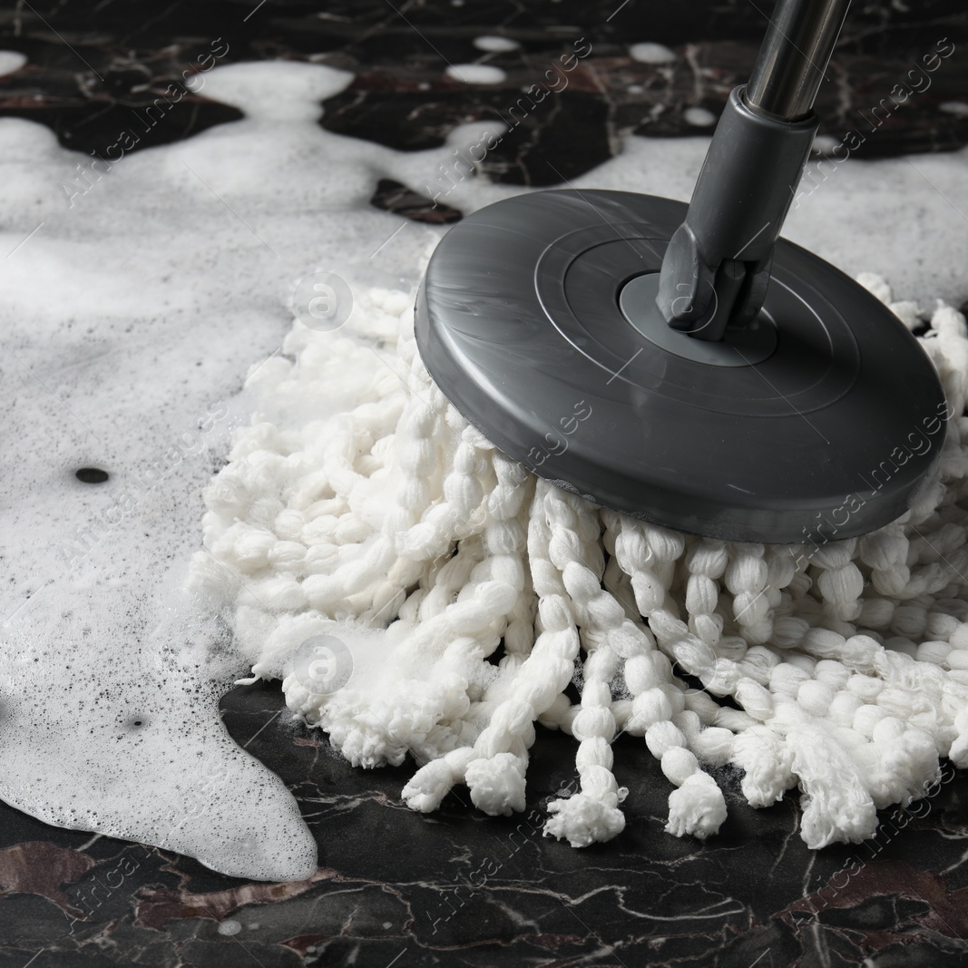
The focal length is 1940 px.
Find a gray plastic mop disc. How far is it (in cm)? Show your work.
Pixel: (677, 392)
Edge pixels: (425, 283), (930, 466)
Size in the image = sqrt((930 - 425)**2 + (466 - 283)**2) = 537 px
Physical size ~ 16.2 cm
Distance = focal length * physical size / size in the image = 1940 * 16.2 / 537 = 58.5 cm
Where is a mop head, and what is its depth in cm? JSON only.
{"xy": [657, 610], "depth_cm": 57.1}
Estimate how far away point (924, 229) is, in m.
0.825
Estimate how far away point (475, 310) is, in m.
0.588
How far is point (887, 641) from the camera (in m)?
0.596
